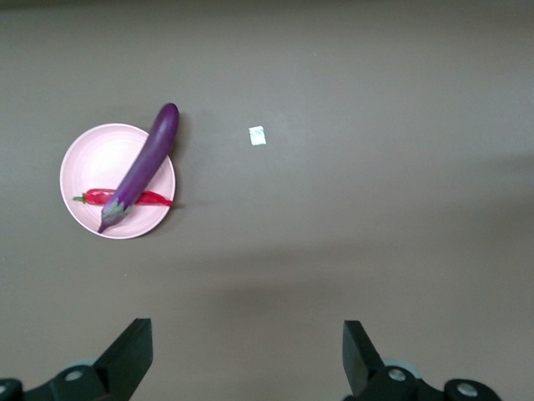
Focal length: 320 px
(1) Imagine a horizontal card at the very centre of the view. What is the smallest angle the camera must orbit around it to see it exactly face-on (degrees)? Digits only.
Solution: 4
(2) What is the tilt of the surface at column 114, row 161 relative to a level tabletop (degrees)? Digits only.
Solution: 0
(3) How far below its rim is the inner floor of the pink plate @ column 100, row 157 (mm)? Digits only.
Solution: 19
